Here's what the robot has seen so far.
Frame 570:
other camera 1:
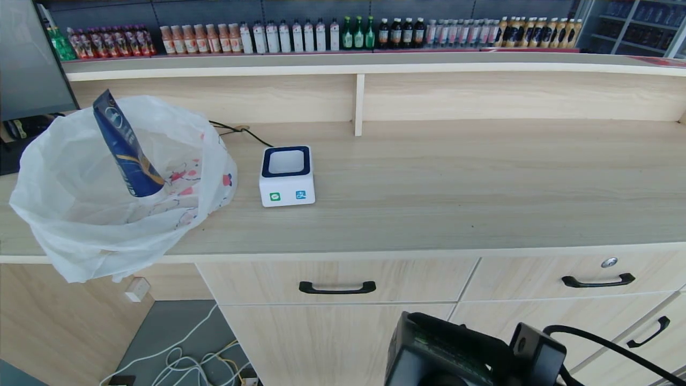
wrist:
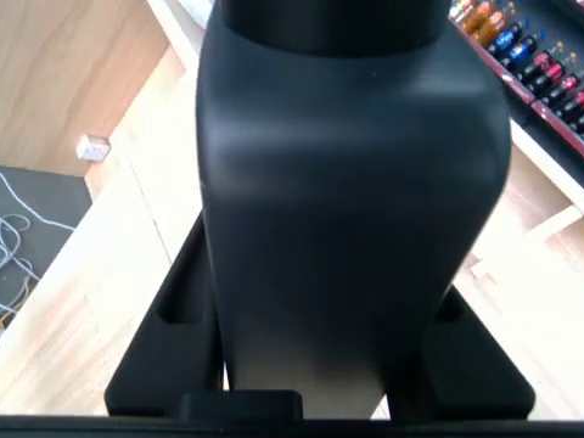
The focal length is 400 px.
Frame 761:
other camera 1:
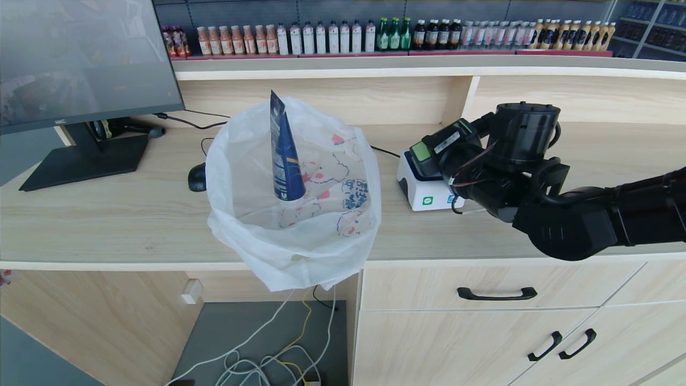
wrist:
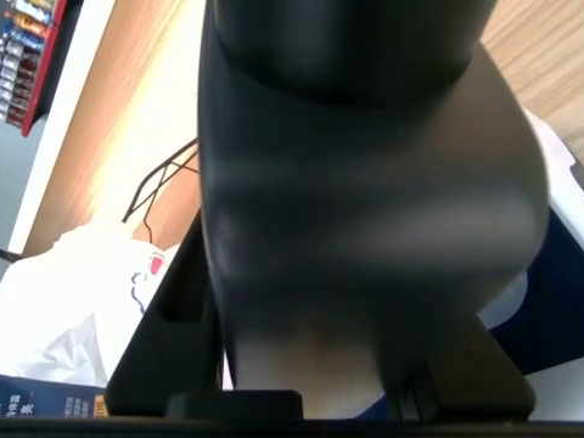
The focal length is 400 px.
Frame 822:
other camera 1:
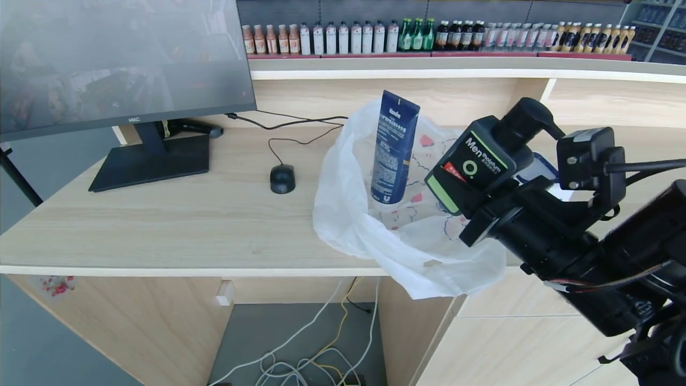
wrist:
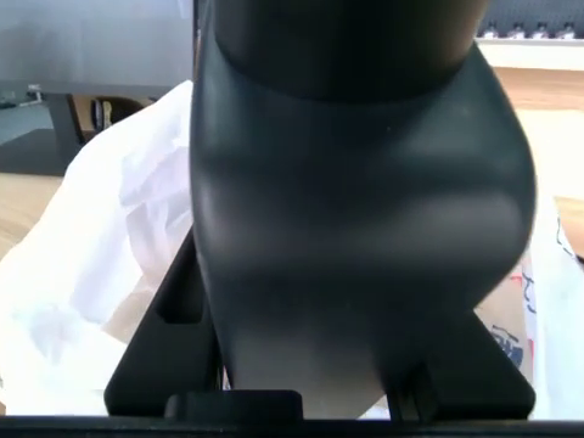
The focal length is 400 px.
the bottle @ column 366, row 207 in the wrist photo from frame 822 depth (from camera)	4.9 centimeters
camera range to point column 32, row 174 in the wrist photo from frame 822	57.8 centimeters
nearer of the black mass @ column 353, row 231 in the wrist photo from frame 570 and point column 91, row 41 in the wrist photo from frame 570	The black mass @ column 353, row 231 in the wrist photo from frame 570
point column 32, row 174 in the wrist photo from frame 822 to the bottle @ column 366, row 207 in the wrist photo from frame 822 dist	67.0 centimeters
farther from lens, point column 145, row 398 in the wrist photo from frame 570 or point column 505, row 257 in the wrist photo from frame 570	Point column 505, row 257 in the wrist photo from frame 570
